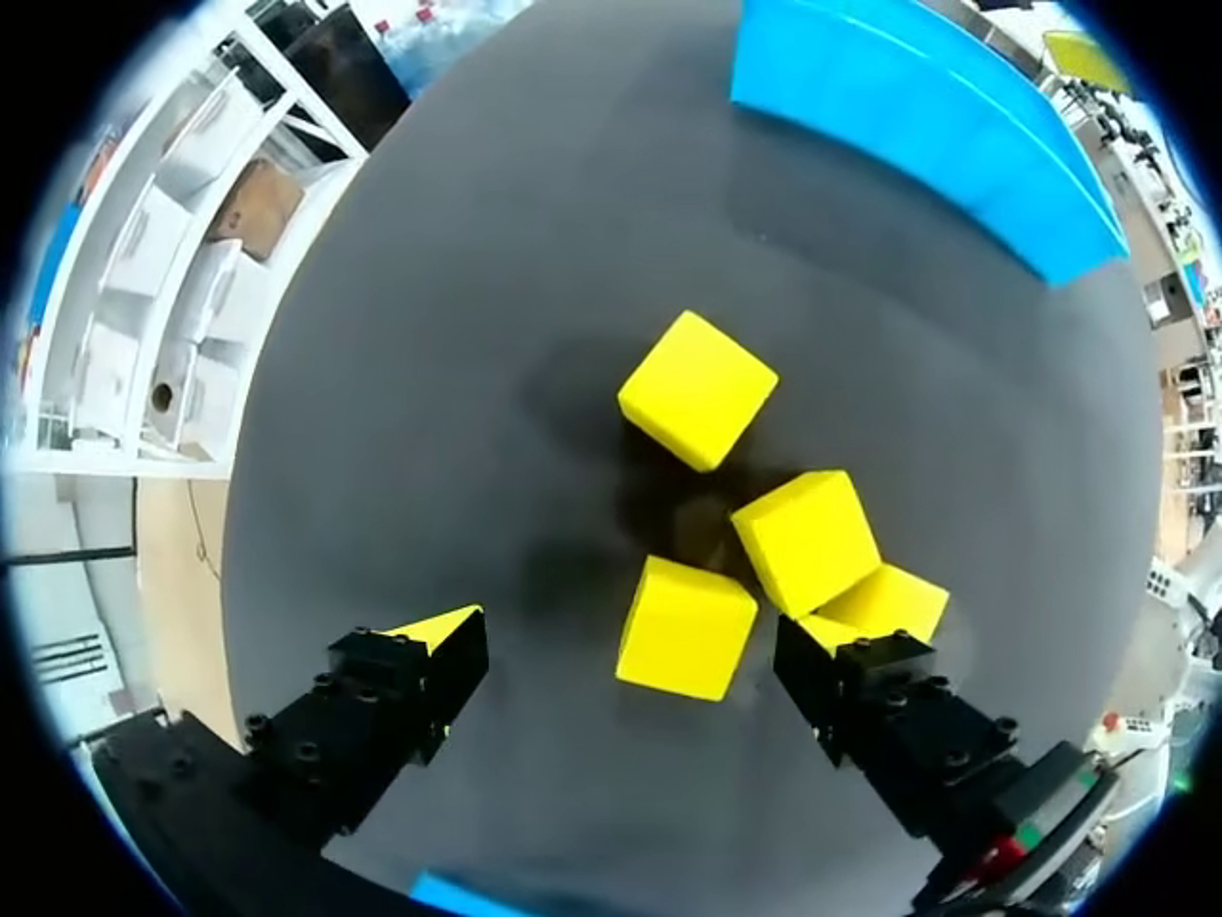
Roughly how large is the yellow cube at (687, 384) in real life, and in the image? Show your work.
Physical span ≈ 3.1 cm
Endpoints: (648, 355), (746, 428)
Span in pixels = √((746 - 648)² + (428 - 355)²) = 122 px
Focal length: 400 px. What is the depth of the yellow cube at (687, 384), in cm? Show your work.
Distance = focal length · physical span / span in pixels = 400 · 3.1 / 122 = 10.2 cm
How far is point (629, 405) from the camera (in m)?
0.100
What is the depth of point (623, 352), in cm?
12.8
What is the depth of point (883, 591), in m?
0.092
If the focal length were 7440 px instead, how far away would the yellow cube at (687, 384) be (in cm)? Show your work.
Distance = focal length · physical span / span in pixels = 7440 · 3.1 / 122 = 189.0 cm
